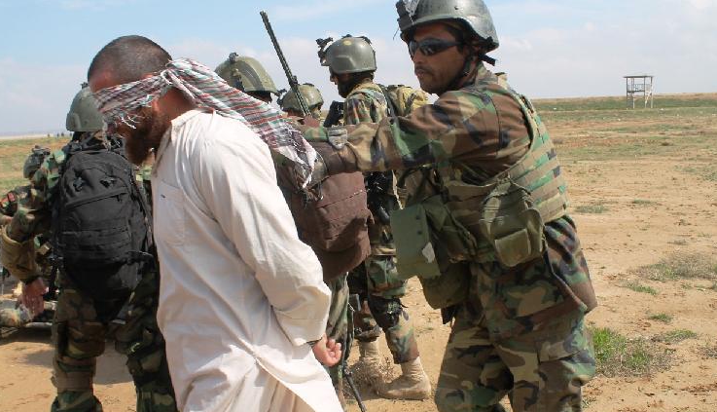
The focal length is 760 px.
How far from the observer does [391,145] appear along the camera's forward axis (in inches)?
115

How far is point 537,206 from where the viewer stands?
3152 millimetres

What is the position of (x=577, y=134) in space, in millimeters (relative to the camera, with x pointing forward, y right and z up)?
(32836, 9485, 3077)

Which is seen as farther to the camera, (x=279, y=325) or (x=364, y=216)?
(x=364, y=216)

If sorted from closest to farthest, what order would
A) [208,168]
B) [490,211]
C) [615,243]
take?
[208,168], [490,211], [615,243]

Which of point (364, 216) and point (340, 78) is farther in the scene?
point (340, 78)

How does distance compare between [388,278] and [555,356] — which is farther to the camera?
[388,278]

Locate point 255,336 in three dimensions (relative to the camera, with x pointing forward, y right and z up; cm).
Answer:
(226, -31, -39)

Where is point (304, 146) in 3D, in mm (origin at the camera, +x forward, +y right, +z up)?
(2683, -188, 209)

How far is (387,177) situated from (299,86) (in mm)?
2752

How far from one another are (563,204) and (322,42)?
351 cm

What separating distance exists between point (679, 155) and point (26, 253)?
2020 centimetres

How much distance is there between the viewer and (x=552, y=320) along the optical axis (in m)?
3.18

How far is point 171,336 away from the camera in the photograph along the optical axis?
230 cm

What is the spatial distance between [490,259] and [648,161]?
18570mm

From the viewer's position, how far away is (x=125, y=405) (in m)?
5.52

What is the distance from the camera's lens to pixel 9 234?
440 cm

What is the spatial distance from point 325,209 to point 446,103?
0.94 m

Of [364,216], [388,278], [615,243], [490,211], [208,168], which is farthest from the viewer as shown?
[615,243]

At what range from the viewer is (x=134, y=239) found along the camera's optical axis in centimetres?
414

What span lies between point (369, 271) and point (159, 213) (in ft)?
9.98

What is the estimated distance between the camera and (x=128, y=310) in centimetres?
409

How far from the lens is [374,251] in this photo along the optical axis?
518cm
